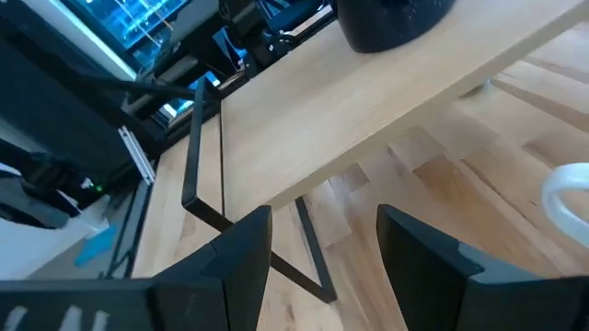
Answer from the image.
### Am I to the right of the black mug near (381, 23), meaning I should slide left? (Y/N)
N

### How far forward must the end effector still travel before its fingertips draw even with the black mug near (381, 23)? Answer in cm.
Approximately 14 cm

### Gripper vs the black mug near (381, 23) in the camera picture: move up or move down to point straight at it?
Up

